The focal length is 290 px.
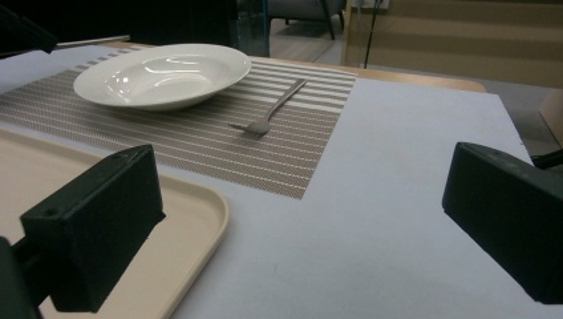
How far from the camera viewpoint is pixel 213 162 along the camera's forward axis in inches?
10.52

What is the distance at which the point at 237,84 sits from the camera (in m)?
0.417

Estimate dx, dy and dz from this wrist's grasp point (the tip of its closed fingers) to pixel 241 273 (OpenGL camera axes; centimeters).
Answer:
(-3.4, -6.4, -6.5)

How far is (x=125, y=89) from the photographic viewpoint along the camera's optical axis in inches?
14.88

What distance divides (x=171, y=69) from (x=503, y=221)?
0.443m

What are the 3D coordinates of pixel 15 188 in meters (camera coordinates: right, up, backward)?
(-0.221, -0.024, -0.238)

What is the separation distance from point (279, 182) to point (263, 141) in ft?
0.216

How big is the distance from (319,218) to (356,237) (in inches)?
1.16

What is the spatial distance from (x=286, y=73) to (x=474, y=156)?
39.4cm

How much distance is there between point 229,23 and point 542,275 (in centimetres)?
168.4

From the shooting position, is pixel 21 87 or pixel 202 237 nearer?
pixel 202 237

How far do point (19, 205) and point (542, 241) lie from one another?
30.6 cm

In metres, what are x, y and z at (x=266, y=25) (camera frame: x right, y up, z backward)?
(-0.106, 0.958, -2.068)

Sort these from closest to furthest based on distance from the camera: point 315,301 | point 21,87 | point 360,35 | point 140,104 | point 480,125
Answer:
point 315,301 < point 140,104 < point 480,125 < point 21,87 < point 360,35

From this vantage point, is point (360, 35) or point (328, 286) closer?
point (328, 286)

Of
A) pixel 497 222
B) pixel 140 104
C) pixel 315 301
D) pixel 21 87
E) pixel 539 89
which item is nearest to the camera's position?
pixel 497 222

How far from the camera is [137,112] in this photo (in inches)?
13.72

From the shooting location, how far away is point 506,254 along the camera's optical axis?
7.1 centimetres

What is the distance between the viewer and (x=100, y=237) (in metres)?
0.061

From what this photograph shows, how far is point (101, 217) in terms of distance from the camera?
2.43 inches

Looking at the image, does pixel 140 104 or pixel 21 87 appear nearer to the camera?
pixel 140 104

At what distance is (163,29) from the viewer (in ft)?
4.341

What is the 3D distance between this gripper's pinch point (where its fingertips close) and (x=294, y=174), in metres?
0.139

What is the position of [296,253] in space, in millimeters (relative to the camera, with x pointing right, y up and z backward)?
(10, -61, -189)

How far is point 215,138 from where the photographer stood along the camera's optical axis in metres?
0.300

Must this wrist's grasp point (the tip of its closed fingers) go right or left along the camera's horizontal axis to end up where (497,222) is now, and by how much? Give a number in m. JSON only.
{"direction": "right", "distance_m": 0.047}

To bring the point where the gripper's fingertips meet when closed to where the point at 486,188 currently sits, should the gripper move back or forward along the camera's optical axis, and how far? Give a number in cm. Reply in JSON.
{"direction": "back", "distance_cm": 3.7}
